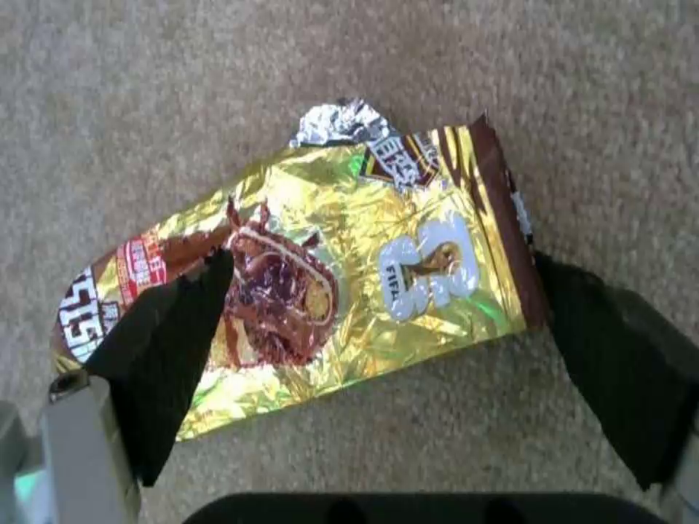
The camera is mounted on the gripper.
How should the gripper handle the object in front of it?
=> It should close gently around the object, as the thin packaging is flexible and could crumple or tear.
Judging from the image, how far is pixel (x=164, y=405) from the gold wrapper located at (x=327, y=276)? A rough figure will do. Say it as you would aloud.
=> Six centimetres
Depth estimate for the gold wrapper located at (x=327, y=276), please. A rough figure will do. Say it as you would aloud.
=> Thirteen centimetres
how much further back is pixel (x=83, y=346) compared to pixel (x=400, y=149)
A rough figure will do. Say it as you would aloud.
=> Three centimetres
What's the depth to pixel (x=164, y=405)? A rough figure will do. Say it as you would aloud.
=> Eight centimetres
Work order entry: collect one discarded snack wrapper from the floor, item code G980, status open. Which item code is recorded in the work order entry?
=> The recorded item code is G980.
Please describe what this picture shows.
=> The picture shows a shiny, crumpled gold wrapper with brown ends and printed graphics lying on a speckled brownish-grey surface, with the dark fingers of a gripper on either side of it.
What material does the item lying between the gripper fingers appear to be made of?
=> It appears to be made of thin, crinkled foil or metallized plastic film.
